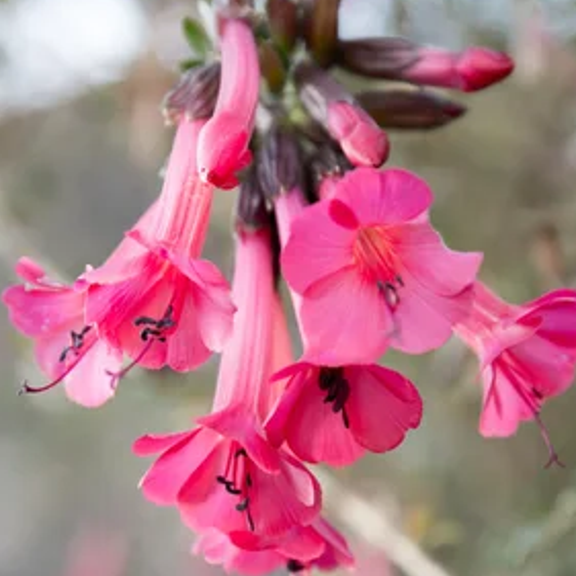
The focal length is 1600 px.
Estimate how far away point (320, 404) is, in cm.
31.7
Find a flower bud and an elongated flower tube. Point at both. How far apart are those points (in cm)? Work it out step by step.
Flower bud: pixel (425, 62), depth: about 36.3 cm
Elongated flower tube: pixel (236, 435), depth: about 32.2 cm
Gap across the image: about 9.4 cm
Depth gap = 36.3 - 32.2 = 4.1 cm
Distance = sqrt(gap across the image^2 + depth gap^2) = sqrt(9.4^2 + 4.1^2) = 10.3 cm
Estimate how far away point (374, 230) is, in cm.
31.8
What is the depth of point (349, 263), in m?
0.32
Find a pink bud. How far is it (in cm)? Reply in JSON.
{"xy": [230, 109], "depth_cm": 33.0}
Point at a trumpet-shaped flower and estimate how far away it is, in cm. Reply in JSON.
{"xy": [132, 294], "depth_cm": 32.8}
